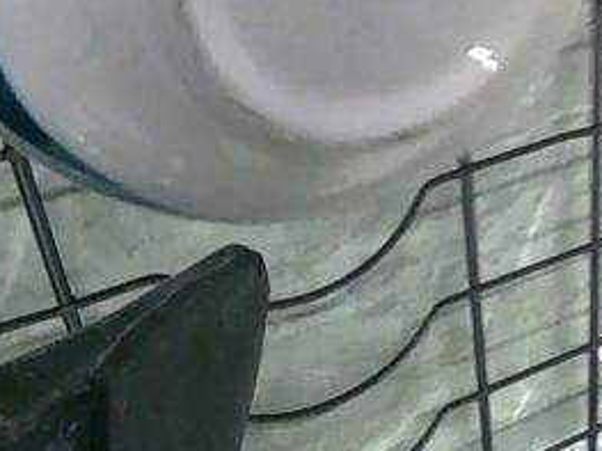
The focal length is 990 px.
the spot at (x=433, y=129) depth	14 centimetres
nearer item, the spot at (x=46, y=394) vs the spot at (x=381, y=239)	the spot at (x=46, y=394)
distance from camera to the spot at (x=481, y=280)	28 centimetres
the spot at (x=204, y=37) depth value	12 centimetres
the spot at (x=287, y=186) z distance from camera	14 centimetres
measured depth of the spot at (x=452, y=49)	13 centimetres
the spot at (x=481, y=280) distance from the spot at (x=433, y=129)	14 centimetres
the spot at (x=204, y=37)–the spot at (x=452, y=49) distance	3 centimetres
